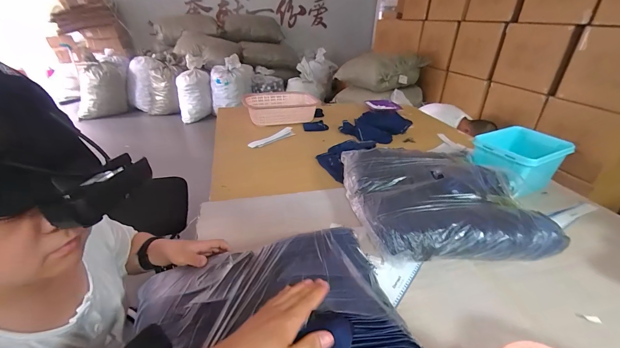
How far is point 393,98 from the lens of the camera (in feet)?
6.481

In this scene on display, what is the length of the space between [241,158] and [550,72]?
7.578 ft

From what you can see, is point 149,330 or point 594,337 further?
point 594,337

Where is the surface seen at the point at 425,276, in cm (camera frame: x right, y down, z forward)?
(24.1, 21.4, 61.1)

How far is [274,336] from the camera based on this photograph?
32.3cm

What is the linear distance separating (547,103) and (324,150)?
1985 millimetres

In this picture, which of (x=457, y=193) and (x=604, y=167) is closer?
(x=457, y=193)

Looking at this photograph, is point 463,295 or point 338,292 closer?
point 338,292

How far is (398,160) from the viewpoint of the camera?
854mm

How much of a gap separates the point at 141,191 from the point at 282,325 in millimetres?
1526

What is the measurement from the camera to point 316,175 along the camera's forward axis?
110.3 centimetres

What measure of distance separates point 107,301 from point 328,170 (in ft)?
2.377

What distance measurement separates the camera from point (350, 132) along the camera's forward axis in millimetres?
1362

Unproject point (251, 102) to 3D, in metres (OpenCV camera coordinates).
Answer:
(-0.316, -0.391, 1.583)

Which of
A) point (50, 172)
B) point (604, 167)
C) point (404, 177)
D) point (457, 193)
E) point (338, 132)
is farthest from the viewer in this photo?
point (604, 167)

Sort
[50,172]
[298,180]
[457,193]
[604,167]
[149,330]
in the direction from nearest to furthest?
[50,172], [149,330], [457,193], [298,180], [604,167]

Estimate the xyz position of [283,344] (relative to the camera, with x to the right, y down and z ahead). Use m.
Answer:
(-0.029, 0.189, 0.322)

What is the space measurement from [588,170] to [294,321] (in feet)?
8.297

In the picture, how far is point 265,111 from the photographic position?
4.497 feet

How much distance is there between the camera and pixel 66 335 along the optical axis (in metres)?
0.411

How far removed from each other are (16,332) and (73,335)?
0.081 metres

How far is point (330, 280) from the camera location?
46.5cm

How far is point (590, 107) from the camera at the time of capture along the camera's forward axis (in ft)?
6.312
